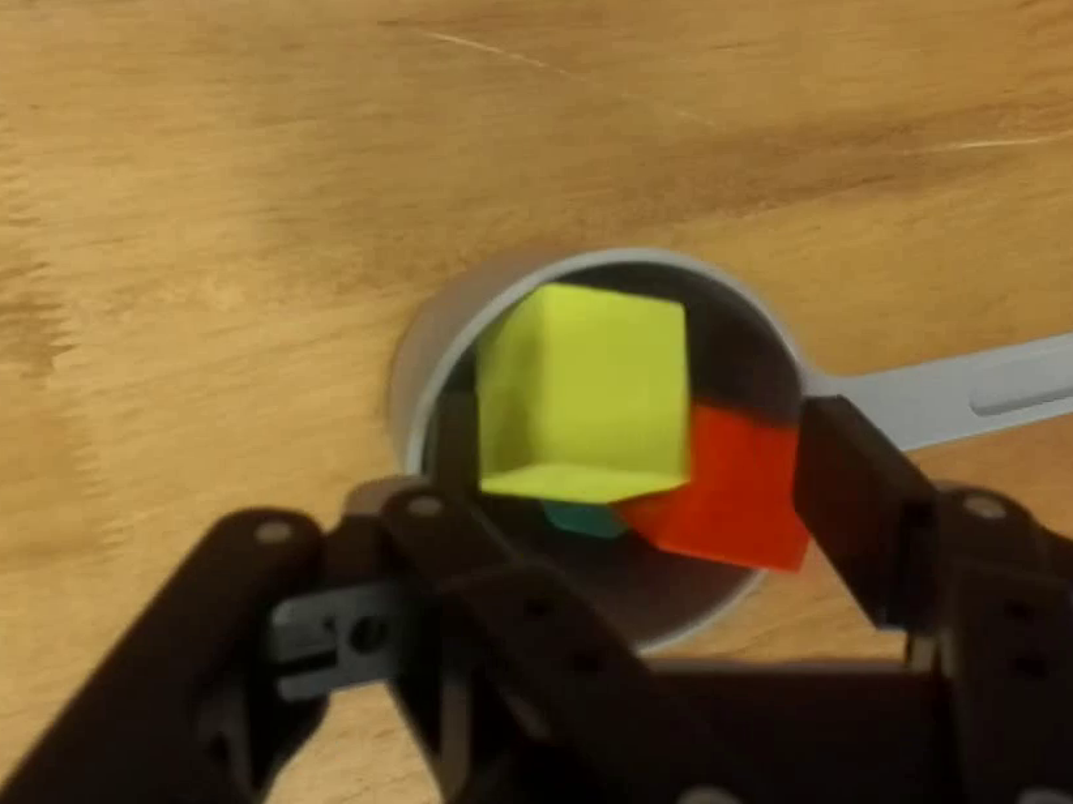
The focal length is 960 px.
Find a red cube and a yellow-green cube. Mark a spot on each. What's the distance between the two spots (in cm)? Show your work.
Red cube: at (735, 490), depth ≈ 17.8 cm
Yellow-green cube: at (597, 394), depth ≈ 17.0 cm
Offset in the image plane ≈ 3.2 cm
Depth offset = 17.8 − 17.0 = 0.8 cm
Straight-line distance = √(offset in the image plane² + depth offset²) = √(3.2² + 0.8²) = 3.3 cm
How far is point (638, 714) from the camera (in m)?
0.079
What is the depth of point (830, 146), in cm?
25.4
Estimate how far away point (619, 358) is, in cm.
17.3
